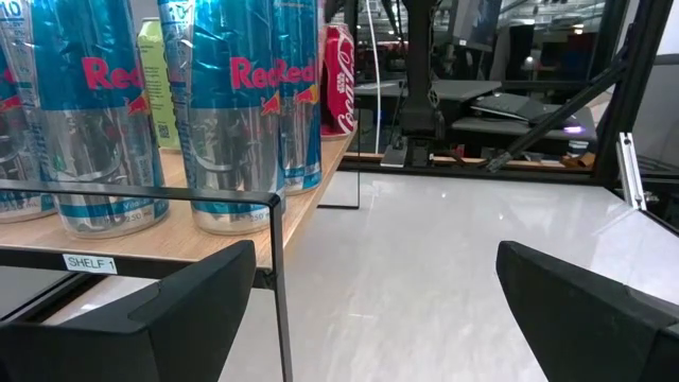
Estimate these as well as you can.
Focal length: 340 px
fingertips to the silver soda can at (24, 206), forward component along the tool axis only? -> Close to 7.9 cm.
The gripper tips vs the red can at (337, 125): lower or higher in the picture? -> The gripper tips are lower in the picture.
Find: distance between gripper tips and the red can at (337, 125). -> 28.5 cm from the fingertips.
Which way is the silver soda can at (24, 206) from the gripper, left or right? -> Left, I think.
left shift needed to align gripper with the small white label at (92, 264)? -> yes
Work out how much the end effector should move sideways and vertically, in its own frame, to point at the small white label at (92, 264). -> Shift 12.9 cm left and 3.1 cm down.
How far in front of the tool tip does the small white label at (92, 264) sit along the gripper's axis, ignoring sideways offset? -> About 4.4 cm.
